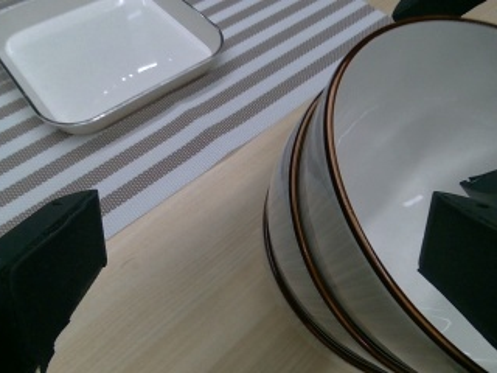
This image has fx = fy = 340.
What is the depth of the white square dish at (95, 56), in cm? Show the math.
Physical size ≈ 15.9 cm
Opposite edges: (3, 66), (208, 66)
Size in the image = 208 - 3 = 205 px
Distance = focal length × physical size / size in the image = 340 × 15.9 / 205 = 26.4 cm
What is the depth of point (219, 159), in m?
0.230
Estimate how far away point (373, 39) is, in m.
0.104
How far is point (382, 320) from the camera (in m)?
0.079
